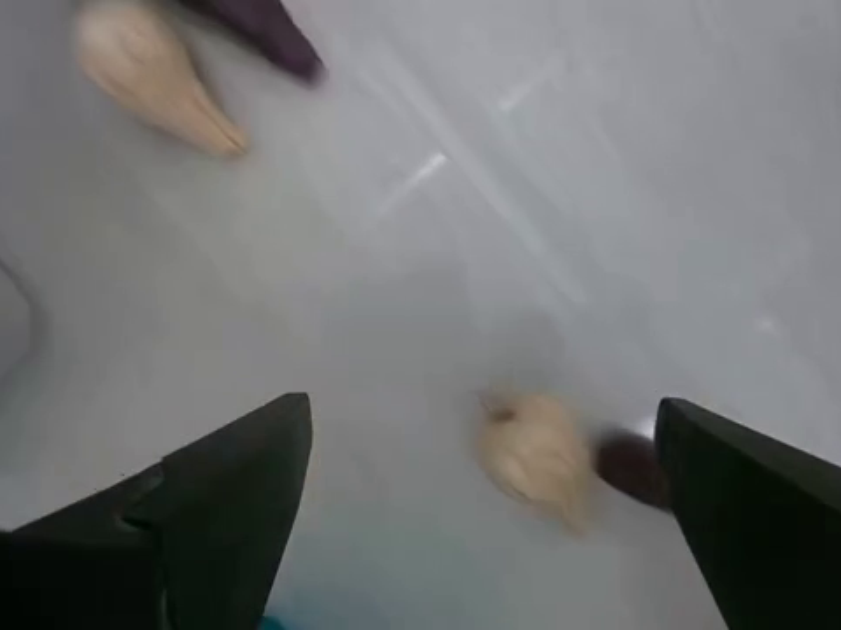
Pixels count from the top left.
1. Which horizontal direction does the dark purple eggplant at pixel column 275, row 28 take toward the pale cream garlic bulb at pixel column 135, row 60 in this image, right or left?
left
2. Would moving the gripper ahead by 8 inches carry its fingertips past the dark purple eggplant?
yes
